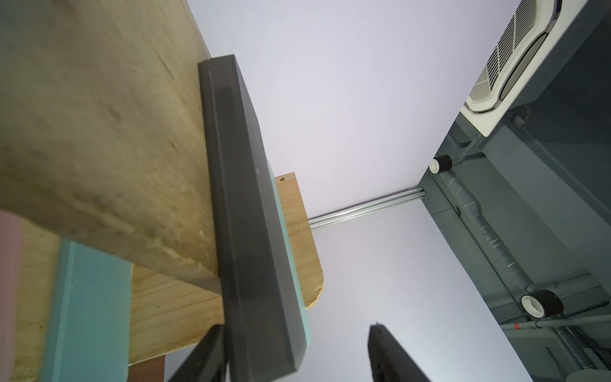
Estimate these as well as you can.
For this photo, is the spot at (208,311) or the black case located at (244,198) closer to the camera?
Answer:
black case located at (244,198)
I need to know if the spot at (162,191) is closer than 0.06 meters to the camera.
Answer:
No.
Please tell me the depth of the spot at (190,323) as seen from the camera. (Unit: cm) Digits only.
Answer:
27.1
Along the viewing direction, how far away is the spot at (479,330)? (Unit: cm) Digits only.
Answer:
59.1
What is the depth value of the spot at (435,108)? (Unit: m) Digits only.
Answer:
0.522
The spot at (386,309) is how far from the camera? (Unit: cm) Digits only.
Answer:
63.9
